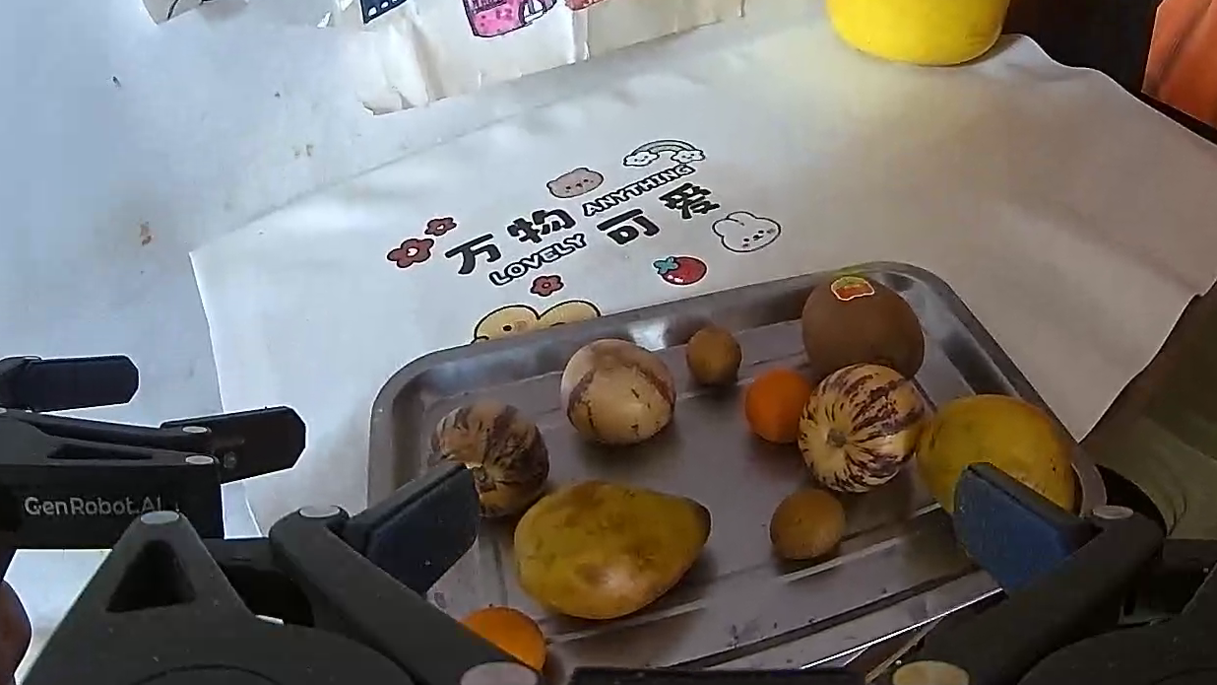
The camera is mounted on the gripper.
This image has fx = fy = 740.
The striped round fruit near column 864, row 420 — how wide is it in reality in inches? A rough figure will do.
=> around 2 in
The tray vs the brown kiwi near column 853, row 317, which is nearer the lens?
=> the tray
Out of the striped round fruit near column 864, row 420 and the yellow bowl, which one is the farther away?
=> the yellow bowl
